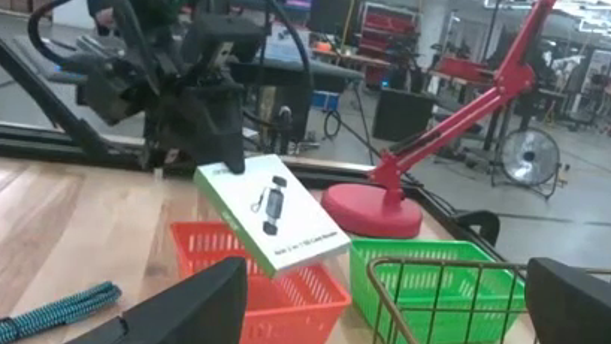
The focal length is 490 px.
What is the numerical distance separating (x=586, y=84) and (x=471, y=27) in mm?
1261

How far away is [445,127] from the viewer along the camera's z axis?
66.5cm

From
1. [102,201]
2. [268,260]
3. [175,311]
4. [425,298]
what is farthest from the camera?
[102,201]

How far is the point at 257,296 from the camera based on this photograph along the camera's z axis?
0.45 m

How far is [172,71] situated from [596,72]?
5053 mm

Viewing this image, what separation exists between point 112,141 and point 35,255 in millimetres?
326

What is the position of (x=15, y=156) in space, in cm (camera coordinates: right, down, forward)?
(-39.8, -2.1, 69.9)

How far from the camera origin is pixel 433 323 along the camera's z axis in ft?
1.34

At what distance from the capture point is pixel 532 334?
466 millimetres

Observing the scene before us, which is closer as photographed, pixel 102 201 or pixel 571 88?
pixel 102 201

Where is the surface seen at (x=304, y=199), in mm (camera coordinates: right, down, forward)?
(0, 24, 420)

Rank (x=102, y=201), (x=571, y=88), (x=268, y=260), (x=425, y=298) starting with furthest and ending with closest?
(x=571, y=88), (x=102, y=201), (x=425, y=298), (x=268, y=260)

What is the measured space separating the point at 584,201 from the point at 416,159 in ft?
12.64

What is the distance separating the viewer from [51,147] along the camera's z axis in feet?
2.36

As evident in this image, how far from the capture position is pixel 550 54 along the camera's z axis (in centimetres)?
448.3

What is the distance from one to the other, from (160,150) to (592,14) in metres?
4.99

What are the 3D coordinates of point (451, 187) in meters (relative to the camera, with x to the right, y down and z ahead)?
(1.131, 0.122, 3.660)

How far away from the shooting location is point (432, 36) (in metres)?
4.50

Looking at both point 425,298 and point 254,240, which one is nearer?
point 254,240

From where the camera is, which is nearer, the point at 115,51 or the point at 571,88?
the point at 115,51

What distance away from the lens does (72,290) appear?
1.380ft

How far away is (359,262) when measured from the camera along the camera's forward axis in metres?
0.45

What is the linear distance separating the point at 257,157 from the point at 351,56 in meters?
4.26
